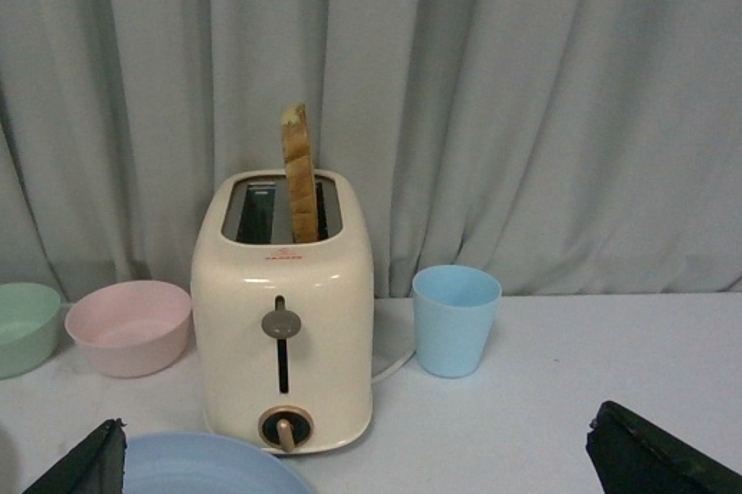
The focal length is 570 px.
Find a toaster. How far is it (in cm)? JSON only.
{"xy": [282, 308], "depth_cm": 36.3}
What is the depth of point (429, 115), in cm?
52.1
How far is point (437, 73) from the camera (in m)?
0.50
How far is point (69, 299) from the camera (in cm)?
62.2
